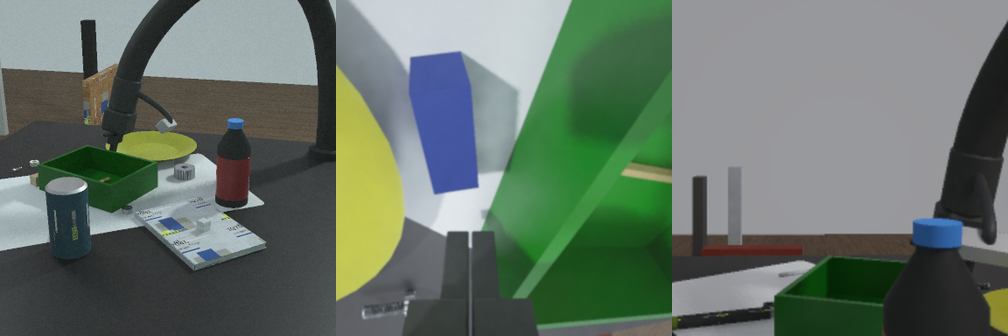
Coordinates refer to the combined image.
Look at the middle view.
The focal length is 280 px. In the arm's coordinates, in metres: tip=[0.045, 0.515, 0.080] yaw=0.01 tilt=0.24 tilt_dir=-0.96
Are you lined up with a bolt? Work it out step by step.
Bolt: at (389, 307)
Going straight down, the gripper lands at: (464, 198)
Error right in the picture ≈ -0.061 m
Error up in the picture ≈ -0.102 m
Picture right, in the arm's axes = (cos(yaw), sin(yaw)) = (cos(0.01), sin(0.01)) = (1.000, 0.010)
Picture up, in the arm's axes = (-sin(yaw), cos(yaw)) = (-0.010, 1.000)
Move = error right × picture right + error up × picture up = -0.061 × (1.000, 0.010) + (-0.102) × (-0.010, 1.000) = (-0.060, -0.103) m
Goal = tip + move = (0.045, 0.515) + (-0.060, -0.103) = (-0.015, 0.412) m
Length of the move = √((-0.060)² + (-0.103)²) = 0.119 m
Lined up (within 0.02 m)? 0.119 ≥ 0.02, so no
